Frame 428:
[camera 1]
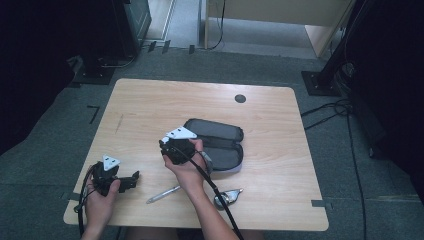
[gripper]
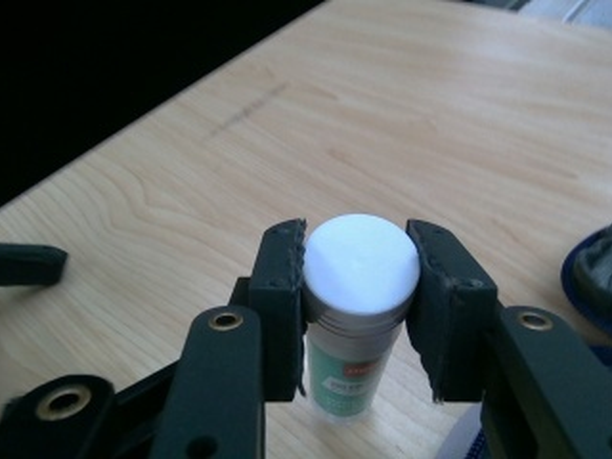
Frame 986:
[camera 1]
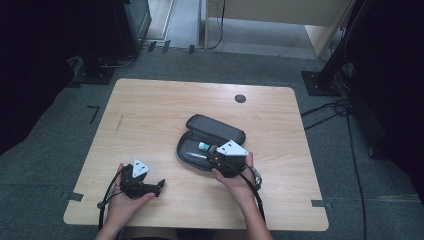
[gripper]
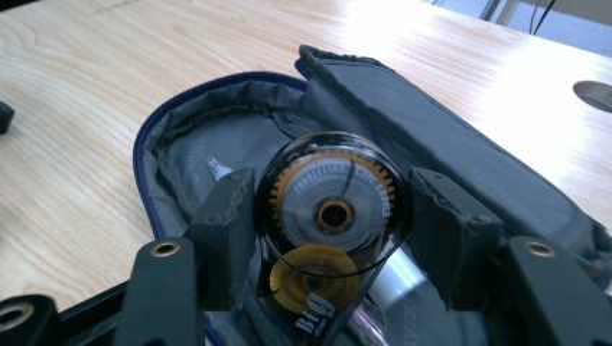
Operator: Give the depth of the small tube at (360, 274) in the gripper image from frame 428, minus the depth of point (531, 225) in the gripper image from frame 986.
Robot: -49 mm.
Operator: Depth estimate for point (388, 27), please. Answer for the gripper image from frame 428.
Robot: 390 mm.
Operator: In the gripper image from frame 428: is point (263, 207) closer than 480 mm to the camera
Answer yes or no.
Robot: Yes.
